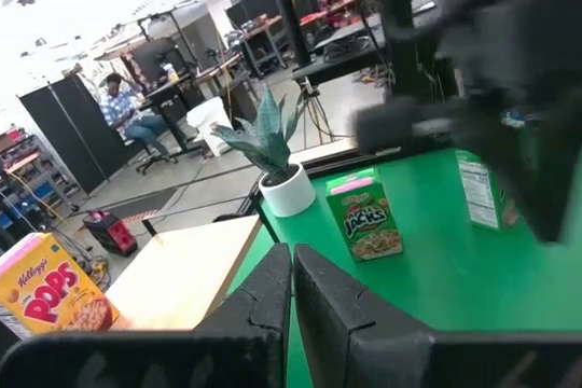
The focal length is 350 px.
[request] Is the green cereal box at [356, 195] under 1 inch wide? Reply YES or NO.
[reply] NO
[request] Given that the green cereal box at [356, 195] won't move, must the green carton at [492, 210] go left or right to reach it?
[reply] left
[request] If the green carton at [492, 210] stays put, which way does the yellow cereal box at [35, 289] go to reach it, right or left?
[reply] right
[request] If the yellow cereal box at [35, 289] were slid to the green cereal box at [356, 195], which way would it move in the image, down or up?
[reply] up
